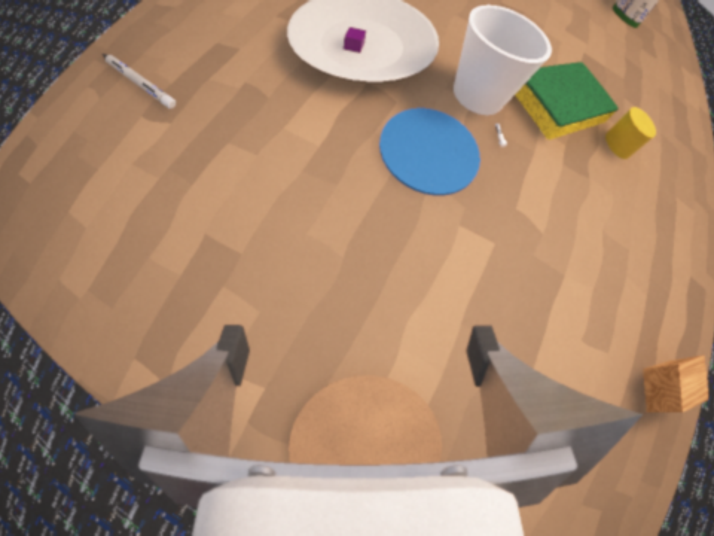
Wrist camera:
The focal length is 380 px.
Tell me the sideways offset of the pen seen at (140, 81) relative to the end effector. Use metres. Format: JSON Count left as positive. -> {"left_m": 0.21}
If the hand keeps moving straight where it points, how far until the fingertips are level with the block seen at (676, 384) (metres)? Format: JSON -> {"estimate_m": 0.05}
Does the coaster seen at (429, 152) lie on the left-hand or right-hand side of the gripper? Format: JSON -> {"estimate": "right"}
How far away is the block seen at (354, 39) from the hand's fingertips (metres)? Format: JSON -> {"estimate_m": 0.31}
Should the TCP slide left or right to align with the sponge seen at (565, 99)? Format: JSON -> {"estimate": "right"}
